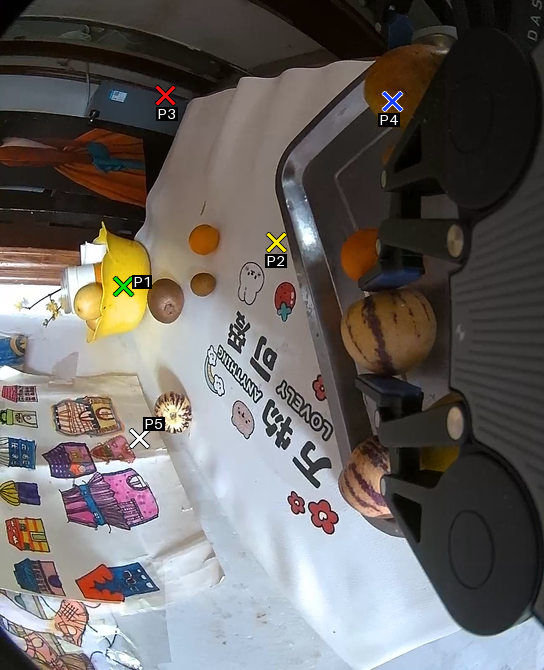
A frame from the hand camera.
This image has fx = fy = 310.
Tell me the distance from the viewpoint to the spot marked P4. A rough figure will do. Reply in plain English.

The camera sees the spot marked P4 at a depth of 0.12 m.

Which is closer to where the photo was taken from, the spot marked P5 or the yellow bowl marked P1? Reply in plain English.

Of the spot marked P5 and the yellow bowl marked P1, the one in front from the camera's view is the spot marked P5.

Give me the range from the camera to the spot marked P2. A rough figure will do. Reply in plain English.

Measured from the camera, the spot marked P2 is 0.27 m away.

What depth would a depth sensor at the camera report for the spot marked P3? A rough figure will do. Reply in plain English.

In this image, the depth of the spot marked P3 is roughly 1.40 m.

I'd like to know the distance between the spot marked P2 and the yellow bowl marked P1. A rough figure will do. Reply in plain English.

The spot marked P2 and the yellow bowl marked P1 are 0.31 m apart.

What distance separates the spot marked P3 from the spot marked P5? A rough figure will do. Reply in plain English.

In the real scene, the spot marked P3 and the spot marked P5 are separated by 2.00 m, point to point.

